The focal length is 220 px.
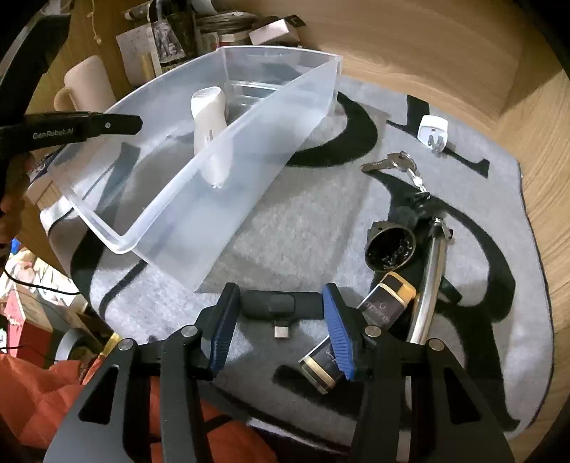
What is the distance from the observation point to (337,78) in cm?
19.5

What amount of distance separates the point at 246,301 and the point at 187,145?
0.576 feet

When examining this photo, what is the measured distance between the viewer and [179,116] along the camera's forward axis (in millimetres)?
216

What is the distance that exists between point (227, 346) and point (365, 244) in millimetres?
108

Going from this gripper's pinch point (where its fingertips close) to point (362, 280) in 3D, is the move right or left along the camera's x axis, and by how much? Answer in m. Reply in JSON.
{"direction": "right", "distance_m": 0.050}

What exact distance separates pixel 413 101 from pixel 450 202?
0.749ft

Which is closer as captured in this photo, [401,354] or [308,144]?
[401,354]

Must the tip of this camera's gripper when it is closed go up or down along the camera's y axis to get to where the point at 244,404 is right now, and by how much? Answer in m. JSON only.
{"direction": "down", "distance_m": 0.052}

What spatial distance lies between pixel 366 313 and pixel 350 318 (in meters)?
0.031

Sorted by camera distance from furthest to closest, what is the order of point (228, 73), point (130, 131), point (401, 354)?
point (228, 73) → point (130, 131) → point (401, 354)

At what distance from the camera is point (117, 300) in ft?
0.383

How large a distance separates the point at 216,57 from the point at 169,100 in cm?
9.2

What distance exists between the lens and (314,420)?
0.277 ft

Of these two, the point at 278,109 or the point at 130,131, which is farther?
the point at 130,131

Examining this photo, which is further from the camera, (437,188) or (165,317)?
(437,188)

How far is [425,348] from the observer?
60 millimetres

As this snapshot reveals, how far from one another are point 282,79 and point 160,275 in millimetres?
255

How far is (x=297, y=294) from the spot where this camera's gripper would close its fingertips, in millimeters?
16

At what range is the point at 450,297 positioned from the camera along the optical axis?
11.7cm

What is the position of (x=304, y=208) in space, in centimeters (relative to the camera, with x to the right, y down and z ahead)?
(1.8, -2.0, 15.8)

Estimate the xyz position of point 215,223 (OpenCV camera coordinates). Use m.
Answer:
(-0.035, -0.007, 0.116)

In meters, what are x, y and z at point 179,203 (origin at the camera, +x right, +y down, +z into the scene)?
(-0.039, -0.013, 0.080)

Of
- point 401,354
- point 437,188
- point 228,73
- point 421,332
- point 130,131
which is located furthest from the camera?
point 228,73

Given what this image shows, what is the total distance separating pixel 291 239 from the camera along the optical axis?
145 mm

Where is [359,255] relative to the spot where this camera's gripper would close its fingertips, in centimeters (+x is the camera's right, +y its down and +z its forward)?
(5.1, -2.4, 0.9)

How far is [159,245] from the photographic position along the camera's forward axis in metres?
0.079

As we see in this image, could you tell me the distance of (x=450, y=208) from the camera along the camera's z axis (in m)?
0.159
